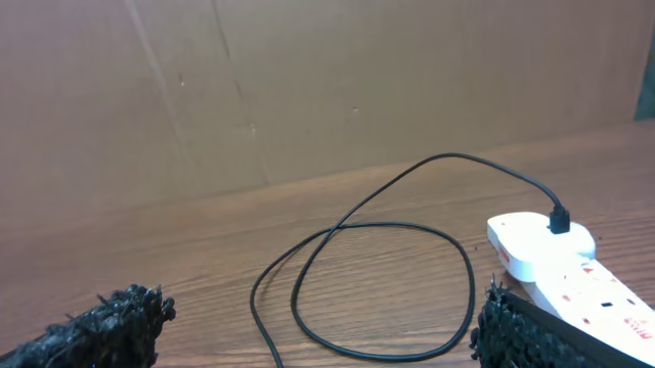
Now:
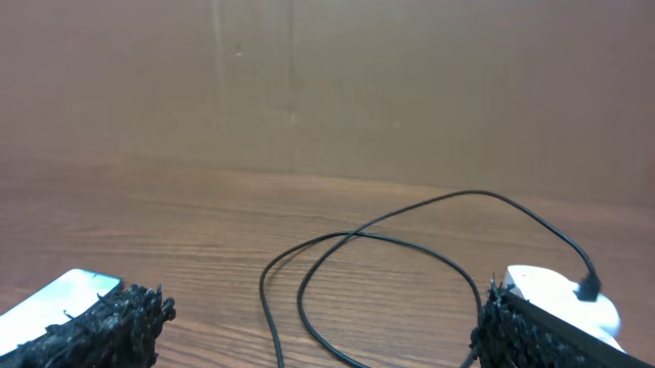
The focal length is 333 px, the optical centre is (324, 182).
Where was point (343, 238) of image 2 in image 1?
[326, 235]
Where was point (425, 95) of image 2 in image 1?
[373, 76]
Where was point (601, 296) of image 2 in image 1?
[573, 224]
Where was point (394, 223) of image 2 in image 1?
[374, 207]
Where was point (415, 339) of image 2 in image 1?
[411, 315]
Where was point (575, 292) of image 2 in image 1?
[549, 227]
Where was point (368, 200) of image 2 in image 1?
[346, 192]
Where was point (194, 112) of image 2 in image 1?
[157, 152]
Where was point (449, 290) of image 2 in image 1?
[437, 258]
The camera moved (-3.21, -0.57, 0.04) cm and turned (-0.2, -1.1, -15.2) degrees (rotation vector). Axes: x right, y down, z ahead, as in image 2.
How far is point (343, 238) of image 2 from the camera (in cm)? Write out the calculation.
Match in image 1: (326, 235)
Lens distortion: small
With the camera's turn undone = (326, 235) rotated by (0.2, 1.1, 15.2) degrees = (319, 233)
Shift in x = 319 - 343 = -24 px
Pixels from centre = 319 - 324 = -5 px
Depth = (focal length × move right - pixels from centre × move ahead) / shift = (333 × (-3.21) - (-5) × 0.04) / (-24) = (-1068.93 - (-0.2)) / (-24) = -1068.73 / (-24) = 44.5 cm
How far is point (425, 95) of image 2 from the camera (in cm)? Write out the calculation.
Match in image 1: (373, 76)
Lens distortion: small
With the camera's turn undone = (373, 76) rotated by (0.2, 1.1, 15.2) degrees = (406, 92)
Shift in x = 406 - 425 = -19 px
Pixels from centre = 406 - 324 = 82 px
Depth = (focal length × move right - pixels from centre × move ahead) / shift = (333 × (-3.21) - 82 × 0.04) / (-19) = (-1068.93 - 3.28) / (-19) = -1072.21 / (-19) = 56.4 cm
